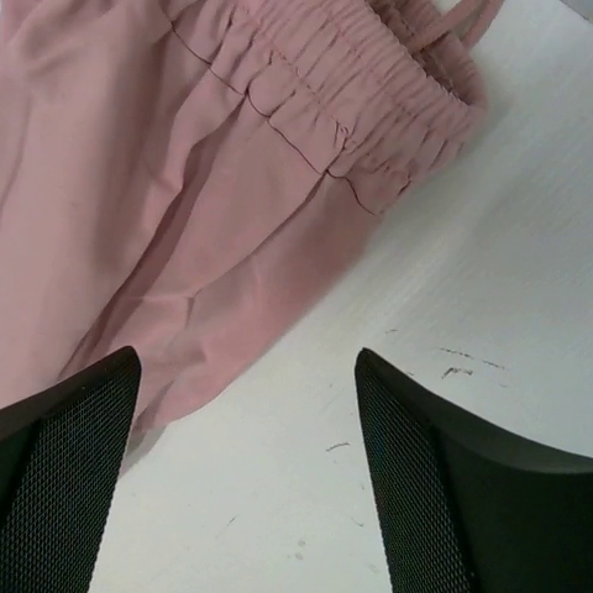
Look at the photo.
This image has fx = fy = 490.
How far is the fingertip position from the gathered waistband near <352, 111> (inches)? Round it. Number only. 3
